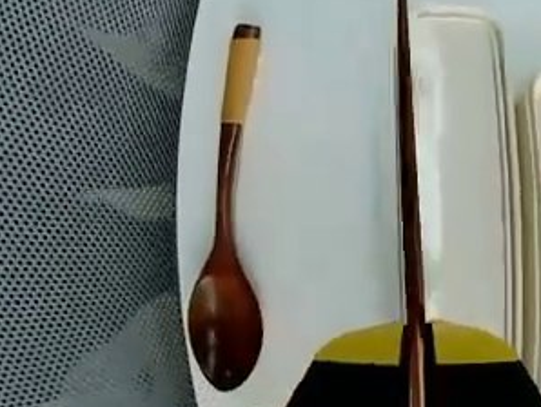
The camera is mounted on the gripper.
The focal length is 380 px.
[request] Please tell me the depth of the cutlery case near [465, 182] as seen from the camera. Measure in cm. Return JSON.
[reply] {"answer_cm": 16.6}
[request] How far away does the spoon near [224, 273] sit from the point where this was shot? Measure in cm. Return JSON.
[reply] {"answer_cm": 18.8}
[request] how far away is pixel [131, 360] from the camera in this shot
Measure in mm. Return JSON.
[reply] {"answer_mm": 211}
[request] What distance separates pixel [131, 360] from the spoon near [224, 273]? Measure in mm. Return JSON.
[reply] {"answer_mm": 93}
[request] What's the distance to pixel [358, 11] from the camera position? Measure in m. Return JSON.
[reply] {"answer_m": 0.184}
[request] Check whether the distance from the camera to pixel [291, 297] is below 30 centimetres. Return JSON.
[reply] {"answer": true}
